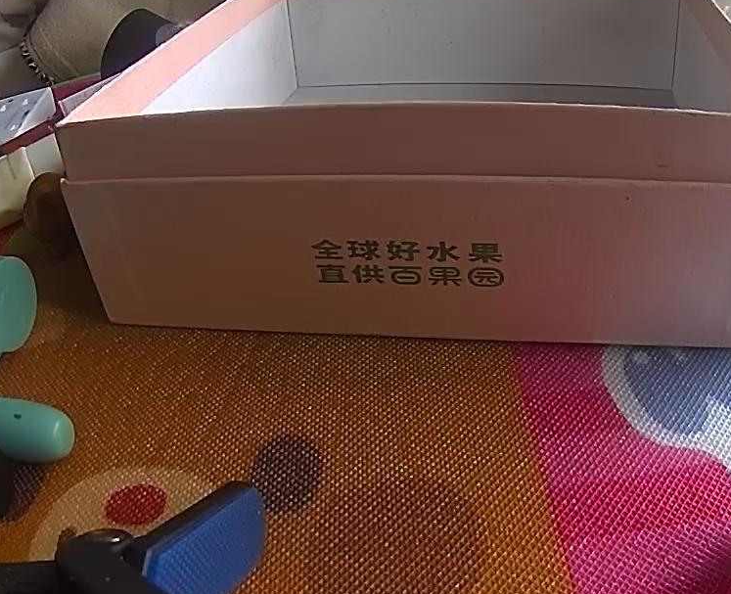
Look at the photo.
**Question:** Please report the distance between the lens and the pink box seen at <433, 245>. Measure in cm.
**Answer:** 18.1 centimetres

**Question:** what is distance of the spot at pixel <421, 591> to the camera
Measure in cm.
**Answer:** 13.9 centimetres

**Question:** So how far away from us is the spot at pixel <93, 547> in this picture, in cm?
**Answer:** 8.9 centimetres

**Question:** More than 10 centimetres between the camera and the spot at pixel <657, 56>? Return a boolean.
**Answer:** True

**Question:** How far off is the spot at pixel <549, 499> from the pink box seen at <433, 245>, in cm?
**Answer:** 6.8 centimetres

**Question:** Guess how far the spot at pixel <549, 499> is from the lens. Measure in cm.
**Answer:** 15.3 centimetres

